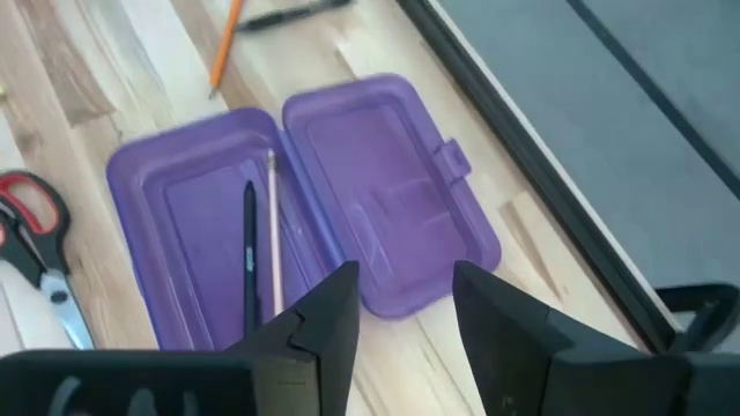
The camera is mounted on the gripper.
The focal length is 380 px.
Query: Seen from the camera, to align the gripper with the pencil at (275, 236), should I move the gripper left or right?
Result: Left
Query: If only the black pen at (250, 260) can be moved, which way, right or left, should it go in the camera image to line up with the gripper?
Result: Right
Query: In a per-half count of items, which half's total, right or left, does the black pen at (250, 260) add to?
Result: Left
